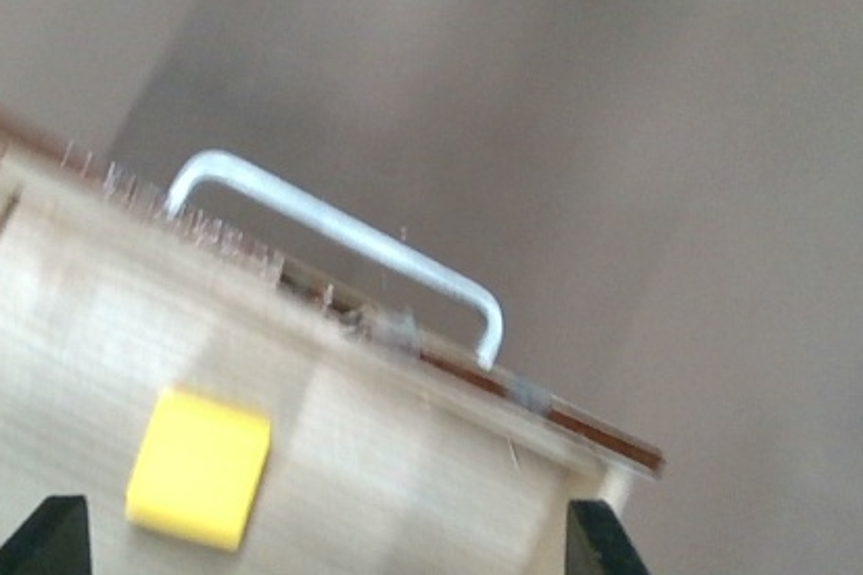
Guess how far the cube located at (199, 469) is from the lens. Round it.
34 centimeters.
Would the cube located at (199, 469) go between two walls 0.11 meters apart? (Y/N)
Y.
